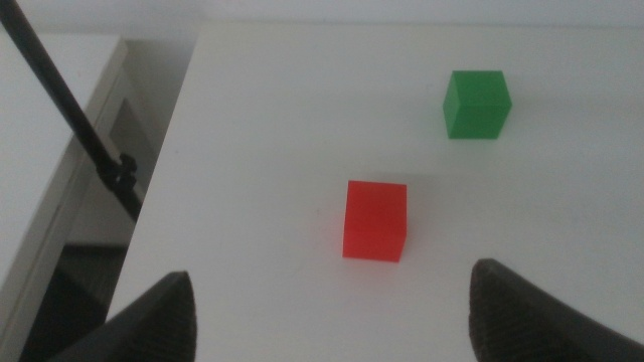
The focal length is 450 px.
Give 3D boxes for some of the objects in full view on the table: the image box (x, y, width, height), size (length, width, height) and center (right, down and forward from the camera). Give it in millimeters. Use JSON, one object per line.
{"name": "red cube", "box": [343, 180, 64, 82], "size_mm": [49, 48, 51], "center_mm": [44, 37, 381]}
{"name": "green cube", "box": [443, 70, 68, 69], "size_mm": [52, 46, 52], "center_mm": [149, -71, 451]}

